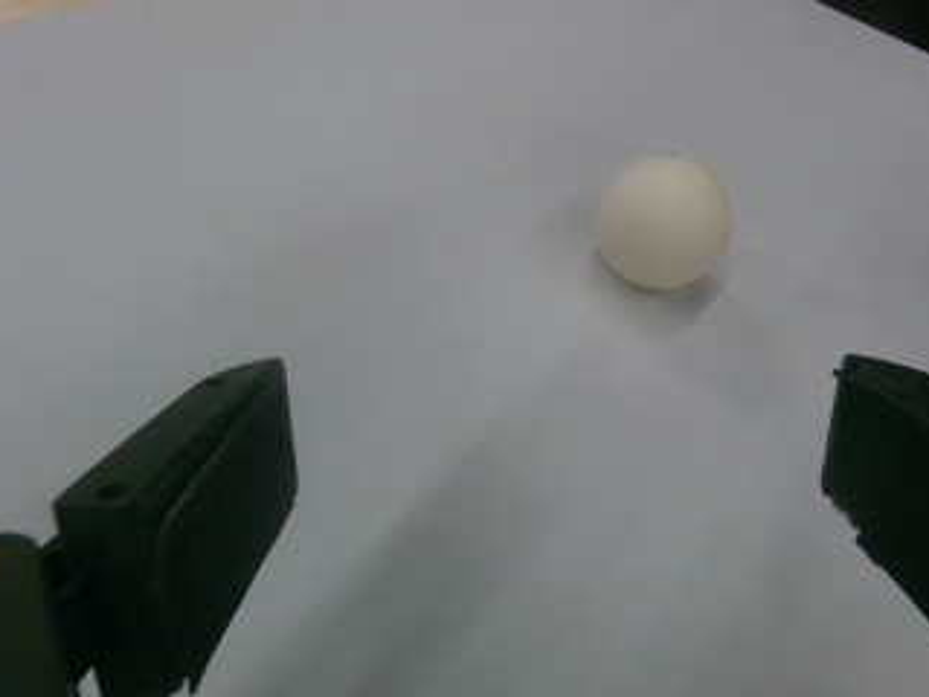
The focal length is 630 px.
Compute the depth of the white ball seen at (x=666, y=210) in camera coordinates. 17.5 cm
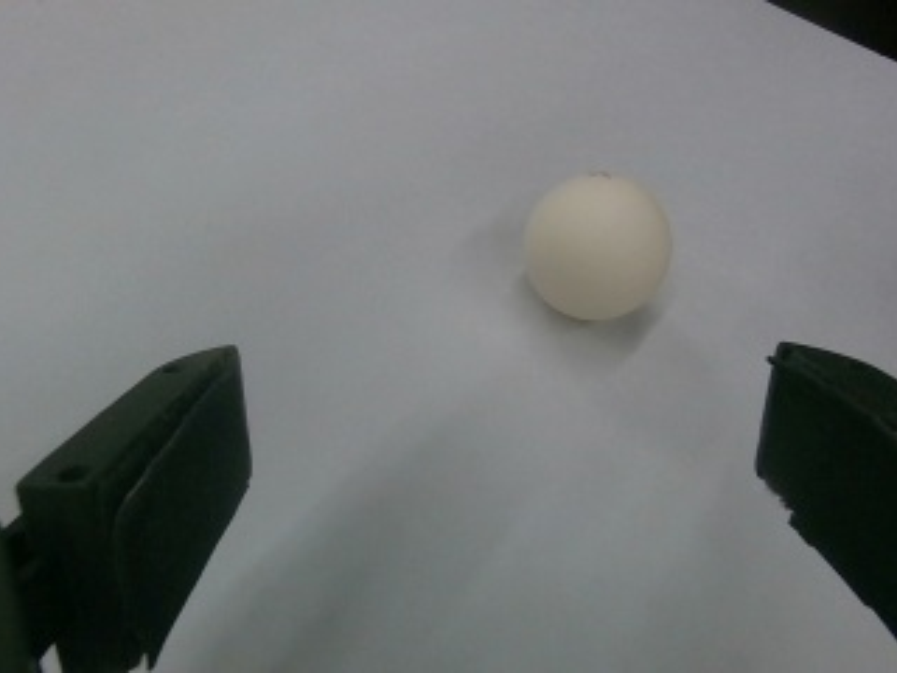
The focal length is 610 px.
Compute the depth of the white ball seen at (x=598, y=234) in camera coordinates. 15.2 cm
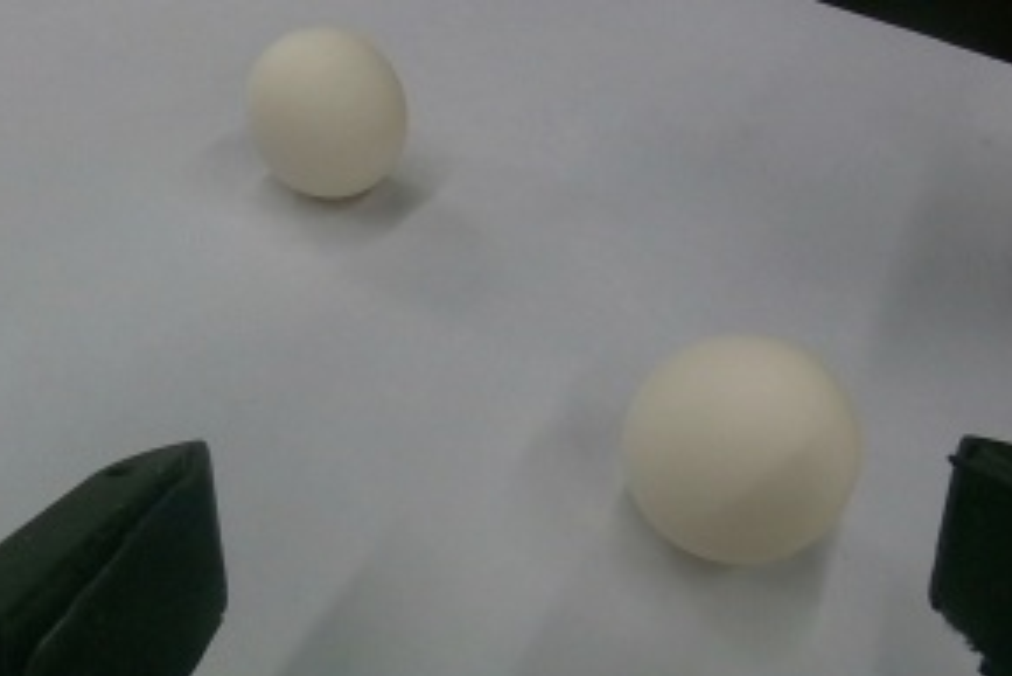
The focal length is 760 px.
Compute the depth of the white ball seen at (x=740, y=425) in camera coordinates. 11.8 cm
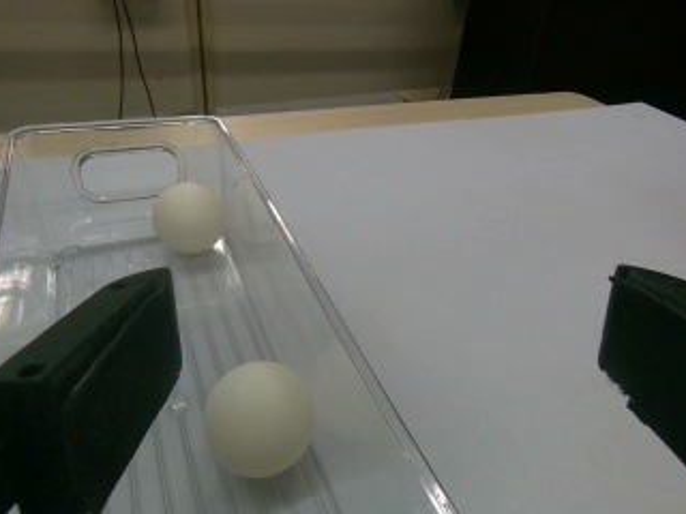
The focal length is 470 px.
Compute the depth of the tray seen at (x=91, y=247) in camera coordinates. 27.0 cm
